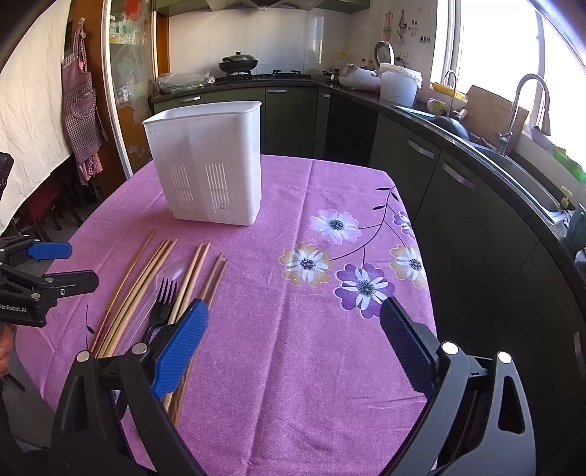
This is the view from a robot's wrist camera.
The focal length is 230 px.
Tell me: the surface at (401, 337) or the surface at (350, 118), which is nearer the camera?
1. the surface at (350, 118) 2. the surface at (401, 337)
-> 2
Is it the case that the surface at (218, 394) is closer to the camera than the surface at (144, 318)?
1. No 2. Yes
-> 2
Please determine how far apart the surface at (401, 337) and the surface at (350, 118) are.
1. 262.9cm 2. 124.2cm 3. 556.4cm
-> 2
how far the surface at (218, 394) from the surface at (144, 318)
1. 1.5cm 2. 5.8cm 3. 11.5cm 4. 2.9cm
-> 3
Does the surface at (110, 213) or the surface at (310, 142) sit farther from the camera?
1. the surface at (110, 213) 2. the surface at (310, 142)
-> 2
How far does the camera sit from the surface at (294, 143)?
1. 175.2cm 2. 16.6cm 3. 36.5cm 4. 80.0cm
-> 1
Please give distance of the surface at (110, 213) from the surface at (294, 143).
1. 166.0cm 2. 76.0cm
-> 1
